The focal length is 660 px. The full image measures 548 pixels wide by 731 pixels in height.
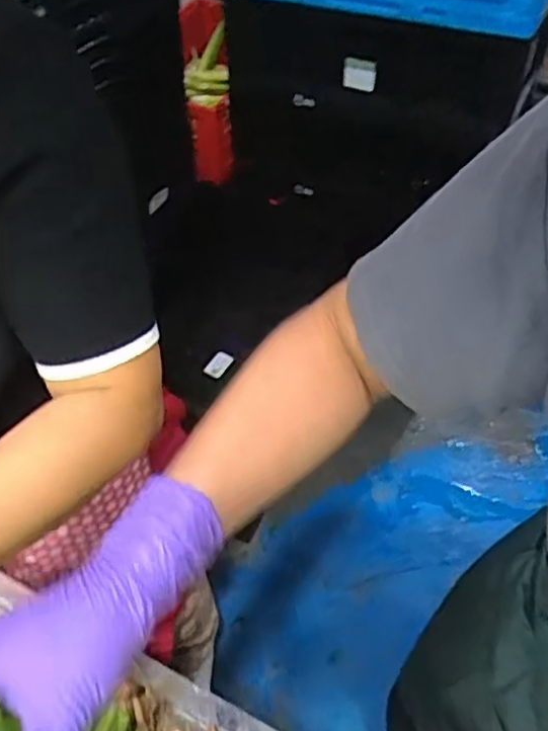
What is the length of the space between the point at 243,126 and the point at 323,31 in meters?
0.27

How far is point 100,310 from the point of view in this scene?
4.657ft

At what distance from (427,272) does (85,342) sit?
3.918ft

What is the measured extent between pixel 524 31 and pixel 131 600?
109.9 cm

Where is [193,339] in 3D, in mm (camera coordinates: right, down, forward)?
(-186, -62, 1520)

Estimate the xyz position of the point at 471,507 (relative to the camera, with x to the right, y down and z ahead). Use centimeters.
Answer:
(43.0, 30.7, 149.1)

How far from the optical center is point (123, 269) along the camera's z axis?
4.628ft

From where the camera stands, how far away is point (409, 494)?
4.934ft

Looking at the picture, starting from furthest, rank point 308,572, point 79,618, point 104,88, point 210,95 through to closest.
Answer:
point 210,95 > point 308,572 > point 104,88 > point 79,618

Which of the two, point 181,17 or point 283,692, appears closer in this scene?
point 283,692

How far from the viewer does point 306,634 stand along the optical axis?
4.364ft

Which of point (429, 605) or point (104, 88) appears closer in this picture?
point (104, 88)

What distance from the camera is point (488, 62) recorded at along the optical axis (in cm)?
123.5

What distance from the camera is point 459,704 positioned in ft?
1.70

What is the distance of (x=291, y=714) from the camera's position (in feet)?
4.14

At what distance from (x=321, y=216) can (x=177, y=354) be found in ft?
1.54

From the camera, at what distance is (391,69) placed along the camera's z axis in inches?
47.52

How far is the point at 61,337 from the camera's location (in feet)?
4.51

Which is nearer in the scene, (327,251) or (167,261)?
(167,261)

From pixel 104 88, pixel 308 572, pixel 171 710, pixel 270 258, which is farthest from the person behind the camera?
pixel 270 258

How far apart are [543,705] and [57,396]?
0.35m

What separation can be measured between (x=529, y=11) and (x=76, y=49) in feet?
2.41

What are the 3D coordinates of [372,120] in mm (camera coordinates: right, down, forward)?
(200, -500, 1323)
